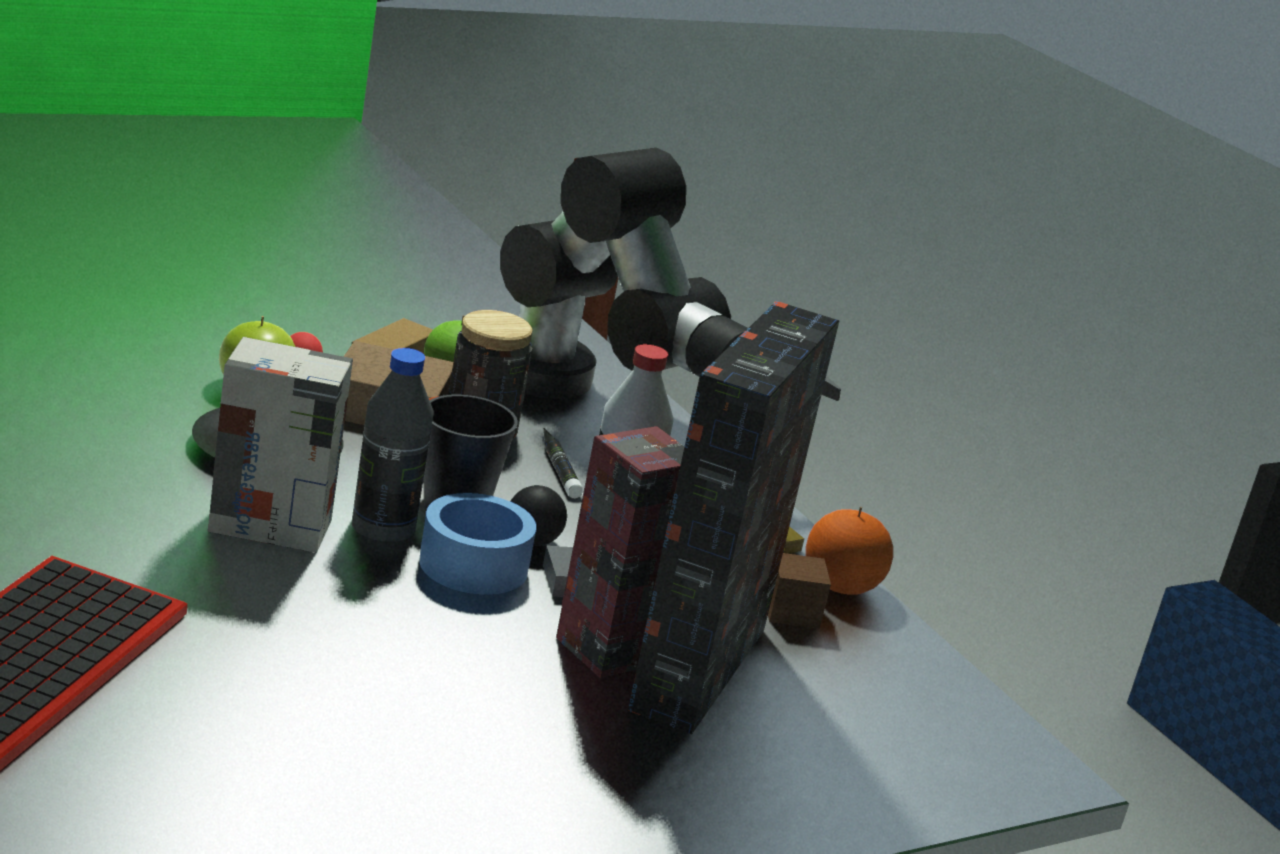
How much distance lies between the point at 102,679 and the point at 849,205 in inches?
167.35

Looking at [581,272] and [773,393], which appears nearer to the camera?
[773,393]

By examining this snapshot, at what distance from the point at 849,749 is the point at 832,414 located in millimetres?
2616

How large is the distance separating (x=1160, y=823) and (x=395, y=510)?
169.7 centimetres

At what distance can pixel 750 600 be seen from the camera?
5.505 feet

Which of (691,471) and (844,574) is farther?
(844,574)

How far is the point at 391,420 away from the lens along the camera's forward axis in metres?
1.761

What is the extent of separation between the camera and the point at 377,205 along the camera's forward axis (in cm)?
260.6

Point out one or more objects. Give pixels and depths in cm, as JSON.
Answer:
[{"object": "box", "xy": [731, 512], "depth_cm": 153.5}, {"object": "cup", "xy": [466, 446], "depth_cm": 182.6}]

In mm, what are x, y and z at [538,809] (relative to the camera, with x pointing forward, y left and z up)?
(1491, 76, -288)

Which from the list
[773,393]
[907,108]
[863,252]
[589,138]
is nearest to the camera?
[773,393]

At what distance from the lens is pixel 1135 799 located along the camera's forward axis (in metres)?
3.093

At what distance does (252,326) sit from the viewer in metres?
2.011

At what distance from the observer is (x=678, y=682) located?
160.6 centimetres

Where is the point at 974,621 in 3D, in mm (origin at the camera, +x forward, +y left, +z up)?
(3518, -594, -345)

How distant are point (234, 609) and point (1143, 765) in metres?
1.949

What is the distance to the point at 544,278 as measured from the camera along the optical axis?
2095 mm

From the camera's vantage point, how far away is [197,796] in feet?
4.694
